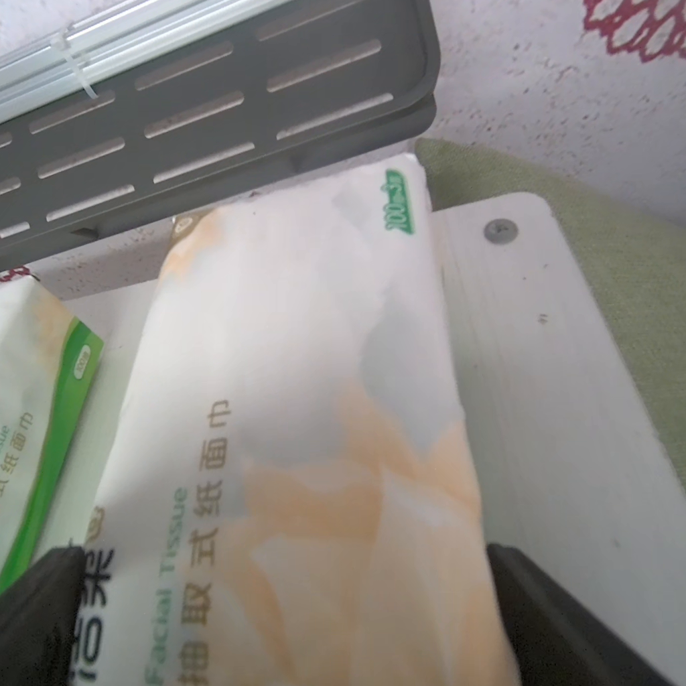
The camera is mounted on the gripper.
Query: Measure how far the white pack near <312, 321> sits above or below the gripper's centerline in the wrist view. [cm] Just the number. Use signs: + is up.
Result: +4.0
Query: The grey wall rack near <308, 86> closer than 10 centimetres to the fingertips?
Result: no
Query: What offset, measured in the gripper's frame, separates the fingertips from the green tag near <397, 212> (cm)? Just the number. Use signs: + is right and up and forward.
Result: (+3.0, +5.8, +5.9)
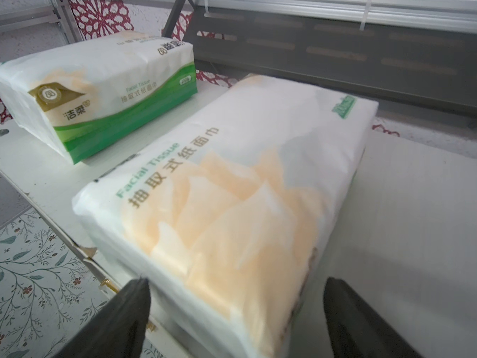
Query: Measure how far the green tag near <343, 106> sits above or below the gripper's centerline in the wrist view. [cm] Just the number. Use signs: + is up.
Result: +5.2
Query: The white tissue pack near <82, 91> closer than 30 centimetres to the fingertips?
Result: yes
